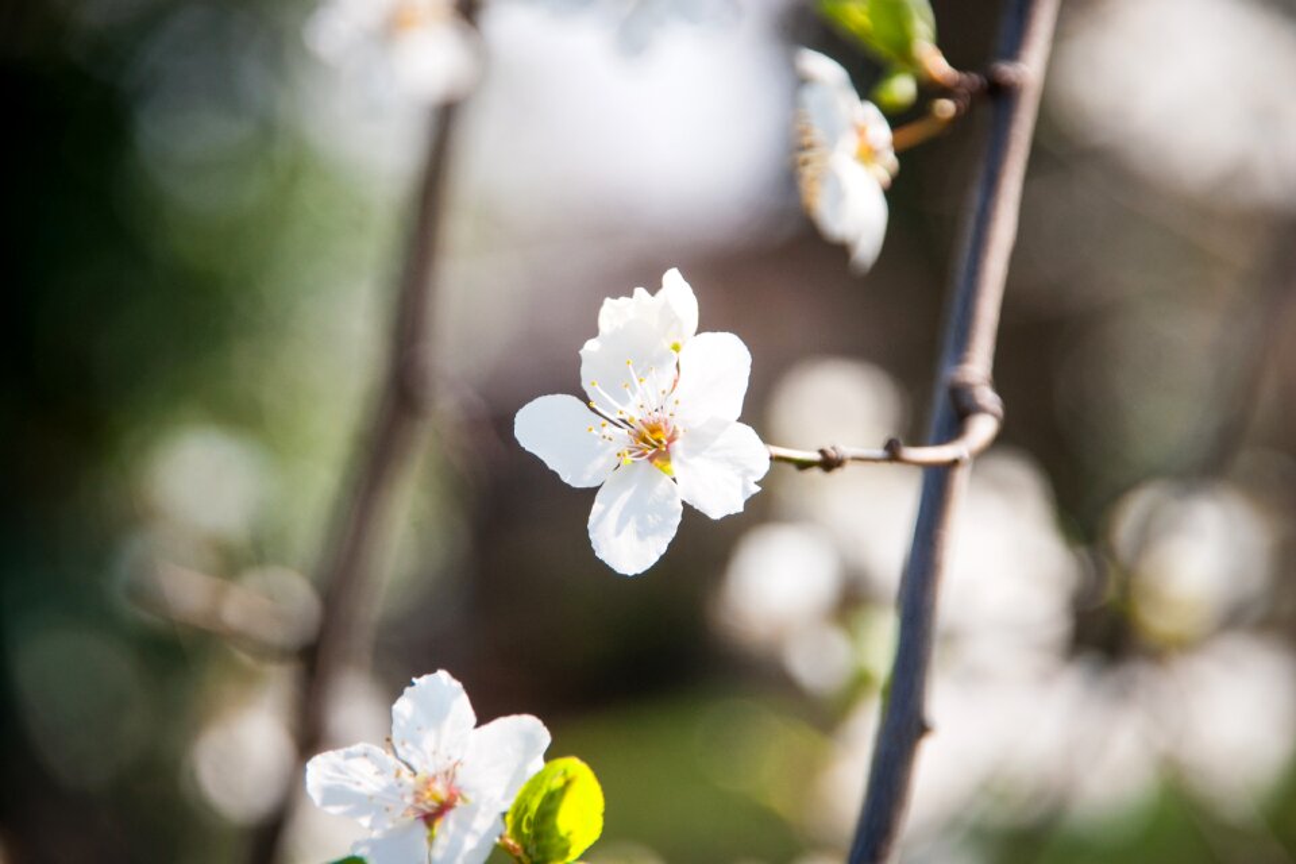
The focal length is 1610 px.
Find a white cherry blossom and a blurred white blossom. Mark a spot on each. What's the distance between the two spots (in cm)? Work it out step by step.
White cherry blossom: pixel (652, 425), depth ~ 12.6 cm
Blurred white blossom: pixel (843, 159), depth ~ 13.8 cm
Offset across the image ~ 2.8 cm
Depth offset = 13.8 - 12.6 = 1.2 cm
Straight-line distance = sqrt(offset across the image**2 + depth offset**2) = sqrt(2.8**2 + 1.2**2) = 3.0 cm
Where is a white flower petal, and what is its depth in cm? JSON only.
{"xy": [633, 517], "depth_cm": 12.2}
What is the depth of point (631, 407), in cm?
12.6
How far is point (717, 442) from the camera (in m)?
0.123
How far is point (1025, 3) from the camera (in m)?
0.137
